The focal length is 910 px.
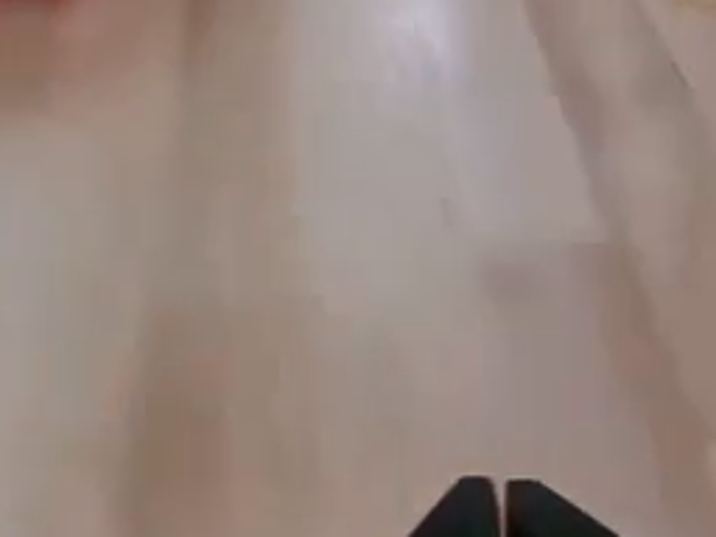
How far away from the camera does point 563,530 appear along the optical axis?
0.280 ft

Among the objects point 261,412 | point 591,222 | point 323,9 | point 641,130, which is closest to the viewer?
point 261,412

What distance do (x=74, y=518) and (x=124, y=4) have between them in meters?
0.24

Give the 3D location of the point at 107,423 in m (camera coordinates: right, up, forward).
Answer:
(-0.062, -0.039, 0.228)

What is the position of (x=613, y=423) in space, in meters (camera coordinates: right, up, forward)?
(0.064, -0.039, 0.221)

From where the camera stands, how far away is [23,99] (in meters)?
0.34

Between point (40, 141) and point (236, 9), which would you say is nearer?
point (40, 141)

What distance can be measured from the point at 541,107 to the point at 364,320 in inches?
4.71

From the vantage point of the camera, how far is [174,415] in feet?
0.75

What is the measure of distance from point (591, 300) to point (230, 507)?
4.53 inches

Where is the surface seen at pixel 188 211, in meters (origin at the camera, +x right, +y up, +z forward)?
(-0.051, 0.017, 0.287)

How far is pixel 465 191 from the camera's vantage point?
0.953 ft

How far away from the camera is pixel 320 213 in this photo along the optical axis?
0.933 ft

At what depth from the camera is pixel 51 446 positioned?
0.733 ft

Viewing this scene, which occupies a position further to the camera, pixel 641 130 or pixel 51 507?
pixel 641 130

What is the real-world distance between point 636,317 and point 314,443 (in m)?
0.10

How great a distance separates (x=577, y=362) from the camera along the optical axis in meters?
0.24

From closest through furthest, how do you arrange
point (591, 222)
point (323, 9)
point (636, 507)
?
point (636, 507) → point (591, 222) → point (323, 9)

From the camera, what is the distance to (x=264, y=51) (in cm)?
35.4

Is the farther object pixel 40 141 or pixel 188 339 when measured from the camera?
pixel 40 141

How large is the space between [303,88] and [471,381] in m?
0.15

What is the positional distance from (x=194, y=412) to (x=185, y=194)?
0.289 ft

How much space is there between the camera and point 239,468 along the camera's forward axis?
216 mm
